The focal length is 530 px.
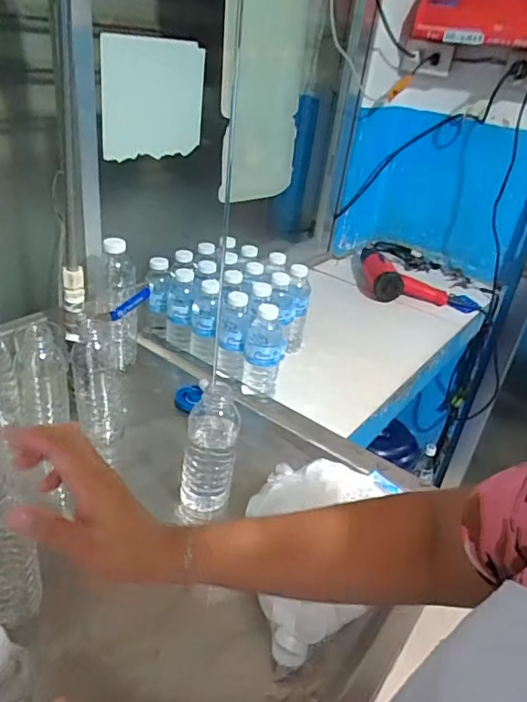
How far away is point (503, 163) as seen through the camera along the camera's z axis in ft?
4.394

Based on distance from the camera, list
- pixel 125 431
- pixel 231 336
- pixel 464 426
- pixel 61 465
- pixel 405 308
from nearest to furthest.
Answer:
pixel 61 465 → pixel 125 431 → pixel 231 336 → pixel 405 308 → pixel 464 426

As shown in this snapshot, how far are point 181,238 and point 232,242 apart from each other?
202mm

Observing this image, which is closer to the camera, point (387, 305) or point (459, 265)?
point (387, 305)

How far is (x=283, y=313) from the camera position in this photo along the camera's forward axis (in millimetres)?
914

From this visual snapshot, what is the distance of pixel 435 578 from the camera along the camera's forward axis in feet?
1.258

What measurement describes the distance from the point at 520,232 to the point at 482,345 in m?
0.319

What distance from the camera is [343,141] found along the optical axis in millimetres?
1258

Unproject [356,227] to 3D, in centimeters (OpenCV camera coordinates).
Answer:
(25.4, -33.6, 143.2)

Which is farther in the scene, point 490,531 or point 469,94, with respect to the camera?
point 469,94

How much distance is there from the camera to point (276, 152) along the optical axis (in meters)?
1.088

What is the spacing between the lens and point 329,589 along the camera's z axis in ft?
1.299

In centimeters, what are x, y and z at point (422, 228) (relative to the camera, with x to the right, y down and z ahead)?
(45.0, -34.7, 148.7)

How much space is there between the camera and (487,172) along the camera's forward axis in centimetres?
138.0

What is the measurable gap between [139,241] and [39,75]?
35.9cm

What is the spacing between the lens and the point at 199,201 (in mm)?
1119

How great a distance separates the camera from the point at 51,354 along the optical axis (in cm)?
61.5

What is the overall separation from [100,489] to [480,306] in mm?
1167

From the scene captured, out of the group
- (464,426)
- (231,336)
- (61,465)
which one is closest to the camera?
(61,465)

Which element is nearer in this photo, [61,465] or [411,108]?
[61,465]

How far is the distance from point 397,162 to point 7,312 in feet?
3.344

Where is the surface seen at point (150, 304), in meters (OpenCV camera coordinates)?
(-0.196, -0.082, 0.917)

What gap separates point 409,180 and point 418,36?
34.7 centimetres
